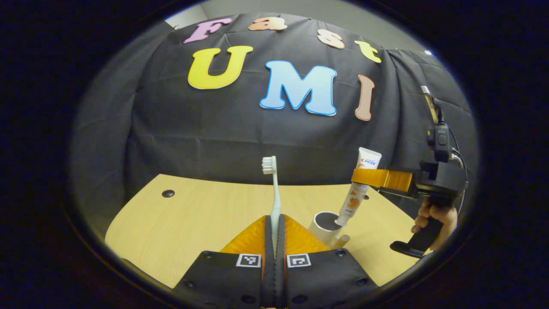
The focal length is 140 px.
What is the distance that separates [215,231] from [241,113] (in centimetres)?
56.2

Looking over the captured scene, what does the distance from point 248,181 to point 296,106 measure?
512 millimetres

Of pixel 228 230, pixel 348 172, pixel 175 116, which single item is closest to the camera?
pixel 228 230

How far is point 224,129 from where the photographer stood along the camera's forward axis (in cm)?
62.5

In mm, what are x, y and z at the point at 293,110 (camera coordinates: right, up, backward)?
(89, 272, -633)

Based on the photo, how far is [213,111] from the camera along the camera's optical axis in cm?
58.6

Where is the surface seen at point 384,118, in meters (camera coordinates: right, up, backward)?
(0.747, 0.310, -0.673)

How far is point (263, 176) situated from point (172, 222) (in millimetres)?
527

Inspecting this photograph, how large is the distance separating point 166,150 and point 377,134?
4.269 ft

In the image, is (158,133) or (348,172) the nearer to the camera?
(158,133)

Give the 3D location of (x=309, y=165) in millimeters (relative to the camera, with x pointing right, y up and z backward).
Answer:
(188, -42, -742)

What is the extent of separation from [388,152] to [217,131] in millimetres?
1159

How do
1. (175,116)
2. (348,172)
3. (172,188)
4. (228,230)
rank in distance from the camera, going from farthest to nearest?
(348,172) > (175,116) > (172,188) > (228,230)

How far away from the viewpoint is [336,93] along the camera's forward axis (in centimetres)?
61.8

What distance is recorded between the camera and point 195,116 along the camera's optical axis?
1.895ft

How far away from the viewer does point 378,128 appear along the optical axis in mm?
695

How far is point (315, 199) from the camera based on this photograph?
529 mm

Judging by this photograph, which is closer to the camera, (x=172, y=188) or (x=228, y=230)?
(x=228, y=230)

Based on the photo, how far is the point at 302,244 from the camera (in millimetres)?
82

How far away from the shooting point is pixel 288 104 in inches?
24.44

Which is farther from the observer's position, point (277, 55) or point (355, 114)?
point (355, 114)

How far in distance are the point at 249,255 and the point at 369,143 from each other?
92.0 cm

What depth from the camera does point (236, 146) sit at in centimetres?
66.1
